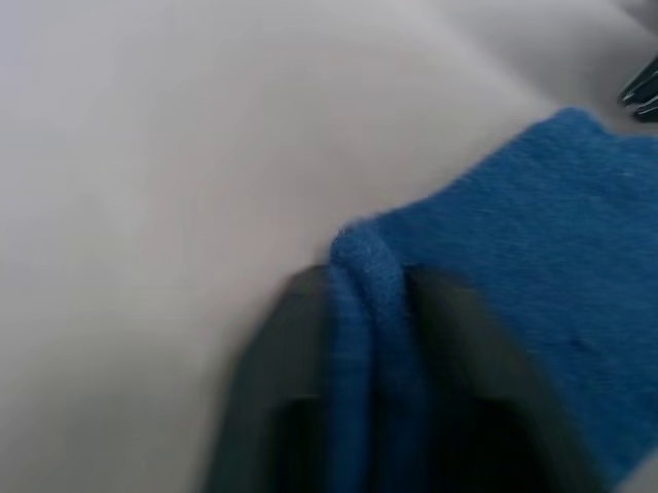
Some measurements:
Tell me the distance from the viewpoint to the point at 352,358.
The picture puts the point at 352,358 at a depth of 82 mm.
What's the depth to the point at 609,168?
The point at 609,168 is at a depth of 114 mm.
I want to know how far the point at 609,317 is from the camera.
In this image, the depth of the point at 609,317 is roughly 92 mm.
